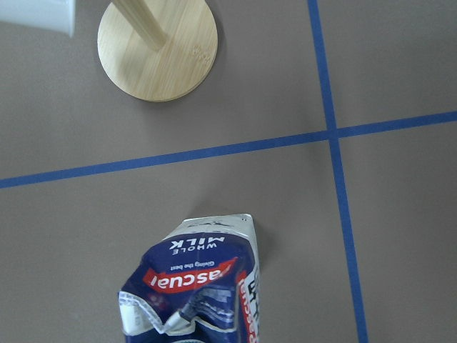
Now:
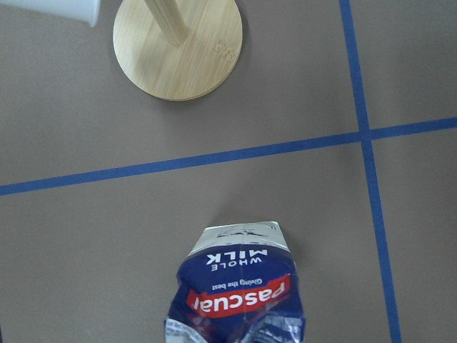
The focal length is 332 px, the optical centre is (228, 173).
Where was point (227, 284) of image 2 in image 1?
[184, 266]
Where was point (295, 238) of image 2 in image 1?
[267, 229]
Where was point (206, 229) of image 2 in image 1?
[184, 220]
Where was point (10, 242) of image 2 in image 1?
[4, 233]
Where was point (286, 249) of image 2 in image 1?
[247, 237]
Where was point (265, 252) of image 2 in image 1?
[222, 239]
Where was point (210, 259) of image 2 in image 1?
[173, 244]
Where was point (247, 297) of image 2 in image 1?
[199, 276]
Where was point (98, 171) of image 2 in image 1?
[85, 167]
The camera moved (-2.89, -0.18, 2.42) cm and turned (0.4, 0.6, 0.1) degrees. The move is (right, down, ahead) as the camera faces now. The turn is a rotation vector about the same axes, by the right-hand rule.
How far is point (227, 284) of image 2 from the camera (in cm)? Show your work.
In image 1: (184, 266)
Lens distortion: small
Corrected for the turn = (184, 266) rotated by (-0.4, -0.6, -0.1) degrees = (181, 269)
Parallax in x = 181 - 227 = -46 px
Pixels from centre = 181 - 228 = -47 px
Depth = (focal length * move right - pixels from centre * move ahead) / parallax = (332 * (-2.89) - (-47) * 2.42) / (-46) = (-959.48 - (-113.74)) / (-46) = -845.74 / (-46) = 18.4 cm
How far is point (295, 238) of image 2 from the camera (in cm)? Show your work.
In image 1: (267, 229)
Lens distortion: small
Corrected for the turn = (267, 229) rotated by (-0.4, -0.6, -0.1) degrees = (264, 231)
Parallax in x = 264 - 295 = -31 px
Pixels from centre = 264 - 228 = 36 px
Depth = (focal length * move right - pixels from centre * move ahead) / parallax = (332 * (-2.89) - 36 * 2.42) / (-31) = (-959.48 - 87.12) / (-31) = -1046.6 / (-31) = 33.8 cm
